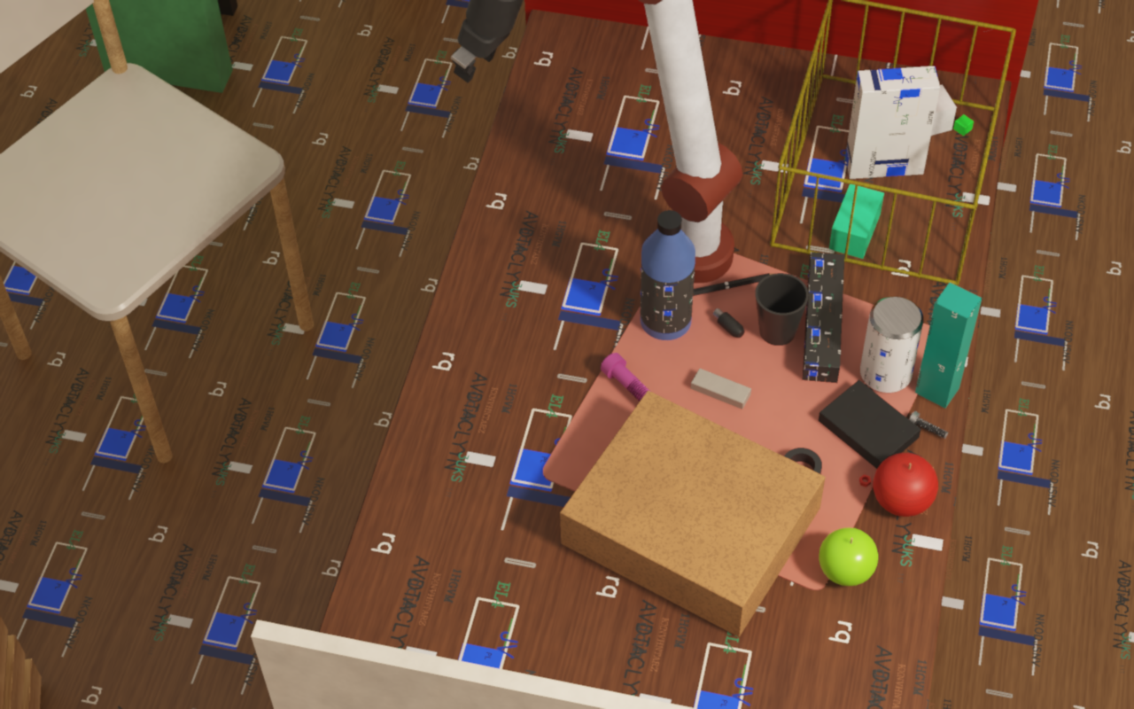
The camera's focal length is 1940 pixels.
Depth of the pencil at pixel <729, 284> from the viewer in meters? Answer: 2.56
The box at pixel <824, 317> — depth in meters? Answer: 2.49
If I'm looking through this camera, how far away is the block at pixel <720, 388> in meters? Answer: 2.45
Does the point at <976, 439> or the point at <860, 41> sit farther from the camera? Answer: point at <976, 439>
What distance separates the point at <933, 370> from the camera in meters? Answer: 2.40
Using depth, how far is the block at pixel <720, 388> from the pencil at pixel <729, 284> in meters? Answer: 0.17
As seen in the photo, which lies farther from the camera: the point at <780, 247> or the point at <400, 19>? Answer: point at <400, 19>
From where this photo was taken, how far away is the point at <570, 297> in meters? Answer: 2.56
